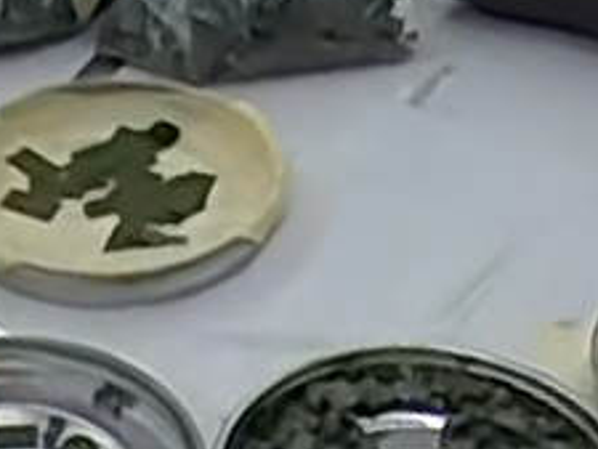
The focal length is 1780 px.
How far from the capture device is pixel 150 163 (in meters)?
0.437

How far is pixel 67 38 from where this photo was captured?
484 millimetres

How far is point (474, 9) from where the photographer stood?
495mm

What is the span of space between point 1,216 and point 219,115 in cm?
6.1

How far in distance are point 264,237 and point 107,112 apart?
0.066 meters

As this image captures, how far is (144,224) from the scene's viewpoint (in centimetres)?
41.5

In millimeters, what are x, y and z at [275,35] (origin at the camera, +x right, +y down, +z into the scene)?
(-6, -49, 461)

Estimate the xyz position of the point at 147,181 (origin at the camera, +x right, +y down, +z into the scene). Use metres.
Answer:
(-0.037, -0.010, 0.430)

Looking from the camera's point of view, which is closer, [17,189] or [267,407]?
[267,407]

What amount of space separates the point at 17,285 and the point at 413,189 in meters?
0.106

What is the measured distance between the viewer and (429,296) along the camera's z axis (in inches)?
16.46

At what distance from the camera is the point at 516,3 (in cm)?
49.5

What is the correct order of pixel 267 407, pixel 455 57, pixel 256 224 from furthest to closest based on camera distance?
pixel 455 57 → pixel 256 224 → pixel 267 407

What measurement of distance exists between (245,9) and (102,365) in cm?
13.2

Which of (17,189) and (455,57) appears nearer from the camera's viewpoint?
(17,189)

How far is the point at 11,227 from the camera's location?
0.414 meters

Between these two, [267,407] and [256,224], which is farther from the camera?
[256,224]

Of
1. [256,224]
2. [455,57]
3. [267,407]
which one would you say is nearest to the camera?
[267,407]

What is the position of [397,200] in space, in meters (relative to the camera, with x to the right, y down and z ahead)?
(0.024, -0.006, 0.445)

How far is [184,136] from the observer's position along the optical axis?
1.452 ft

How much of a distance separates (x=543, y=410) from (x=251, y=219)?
0.290 feet

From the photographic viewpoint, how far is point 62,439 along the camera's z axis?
356 millimetres

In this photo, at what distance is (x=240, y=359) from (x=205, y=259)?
31mm
